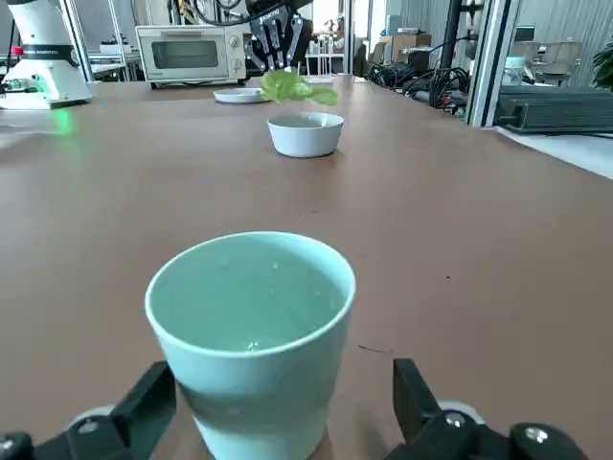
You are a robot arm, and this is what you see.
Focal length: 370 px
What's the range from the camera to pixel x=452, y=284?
about 27 cm
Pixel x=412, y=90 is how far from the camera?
about 122 cm
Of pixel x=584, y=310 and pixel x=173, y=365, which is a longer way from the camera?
pixel x=584, y=310
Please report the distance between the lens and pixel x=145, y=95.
about 119 cm
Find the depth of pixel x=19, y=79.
about 94 cm
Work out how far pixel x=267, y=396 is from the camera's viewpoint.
about 12 cm
